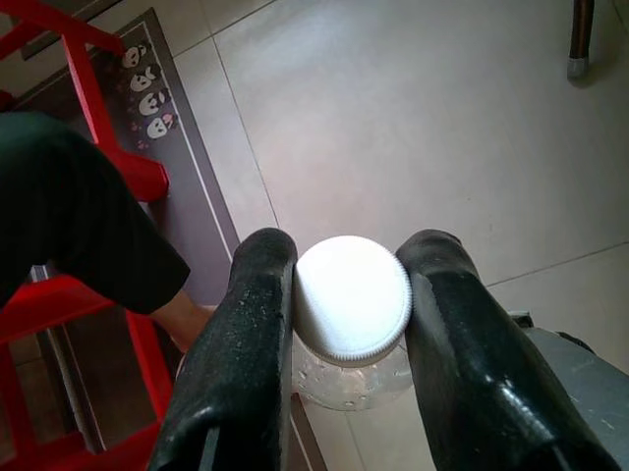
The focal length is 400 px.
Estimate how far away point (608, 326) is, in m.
0.574
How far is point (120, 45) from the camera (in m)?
0.818
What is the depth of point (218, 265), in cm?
76.8
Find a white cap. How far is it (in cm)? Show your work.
Position in the image: (352, 287)
Endpoints: (352, 235), (352, 366)
Size in the image = 366 - 235 = 131 px
Physical size ≈ 2.9 cm
Distance = focal length × physical size / size in the image = 400 × 2.9 / 131 = 8.9 cm
